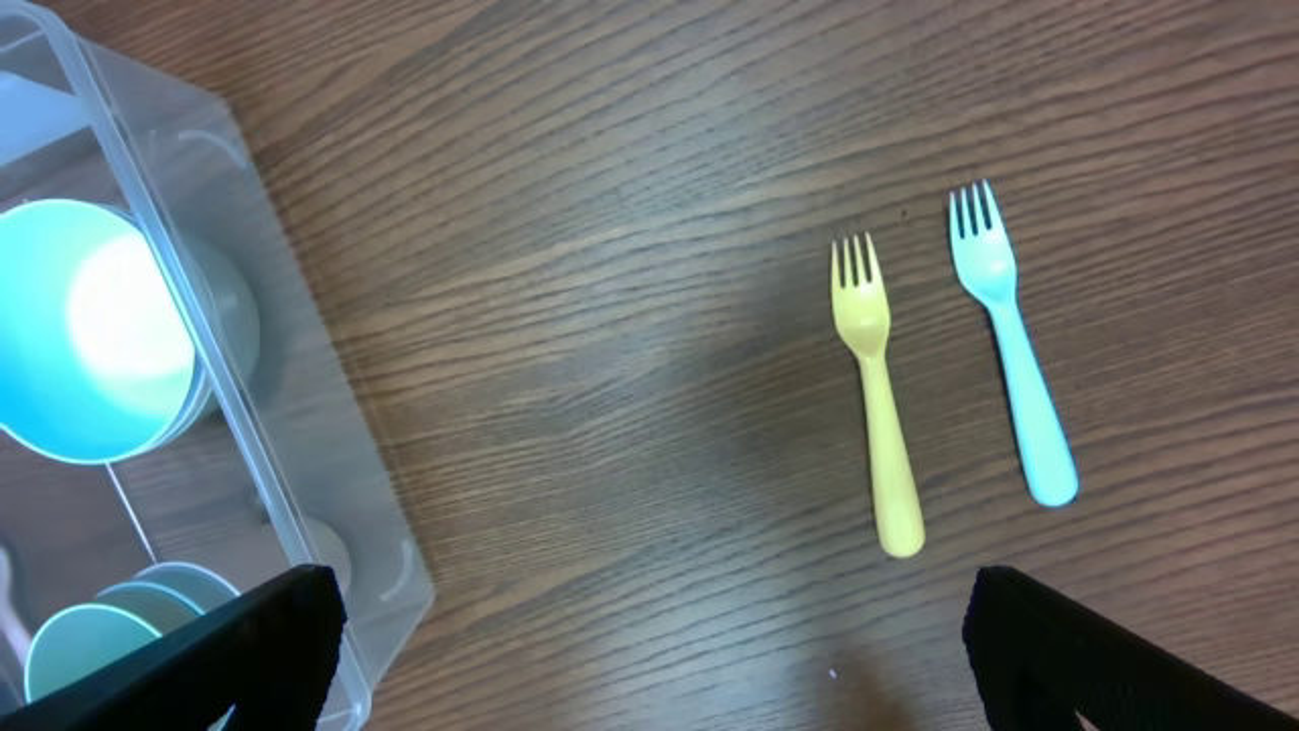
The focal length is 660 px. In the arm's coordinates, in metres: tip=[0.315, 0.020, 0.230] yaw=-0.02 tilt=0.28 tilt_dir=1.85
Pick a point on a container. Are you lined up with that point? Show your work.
Container: at (118, 139)
Where the gripper would land: (688, 358)
Gap right in the image ≈ -0.212 m
Gap up in the image ≈ 0.094 m
Image right, in the arm's axes = (cos(yaw), sin(yaw)) = (cos(-0.02), sin(-0.02)) = (1.000, -0.020)
Image up, in the arm's axes = (-sin(yaw), cos(yaw)) = (0.020, 1.000)
Move = gap right × image right + gap up × image up = -0.212 × (1.000, -0.020) + 0.094 × (0.020, 1.000) = (-0.210, 0.098) m
Goal = tip + move = (0.315, 0.020) + (-0.210, 0.098) = (0.105, 0.118) m
Length of the move = √((-0.210)² + 0.098²) = 0.232 m
Lined up (within 0.02 m)? 0.232 ≥ 0.02, so no
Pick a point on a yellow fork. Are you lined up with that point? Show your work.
Yellow fork: at (859, 297)
Where the gripper would land: (688, 358)
Gap right in the image ≈ 0.079 m
Gap up in the image ≈ 0.032 m
Image right, in the arm's axes = (cos(yaw), sin(yaw)) = (cos(-0.02), sin(-0.02)) = (1.000, -0.020)
Image up, in the arm's axes = (-sin(yaw), cos(yaw)) = (0.020, 1.000)
Move = gap right × image right + gap up × image up = 0.079 × (1.000, -0.020) + 0.032 × (0.020, 1.000) = (0.080, 0.030) m
Goal = tip + move = (0.315, 0.020) + (0.080, 0.030) = (0.395, 0.050) m
Length of the move = √(0.080² + 0.030²) = 0.085 m
Lined up (within 0.02 m)? 0.085 ≥ 0.02, so no
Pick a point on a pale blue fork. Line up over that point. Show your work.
Pale blue fork: at (981, 242)
Where the gripper would land: (688, 358)
Gap right in the image ≈ 0.132 m
Gap up in the image ≈ 0.058 m
Image right, in the arm's axes = (cos(yaw), sin(yaw)) = (cos(-0.02), sin(-0.02)) = (1.000, -0.020)
Image up, in the arm's axes = (-sin(yaw), cos(yaw)) = (0.020, 1.000)
Move = gap right × image right + gap up × image up = 0.132 × (1.000, -0.020) + 0.058 × (0.020, 1.000) = (0.133, 0.055) m
Goal = tip + move = (0.315, 0.020) + (0.133, 0.055) = (0.448, 0.075) m
Length of the move = √(0.133² + 0.055²) = 0.144 m
Lined up already (within 0.02 m)? 0.144 ≥ 0.02, so no
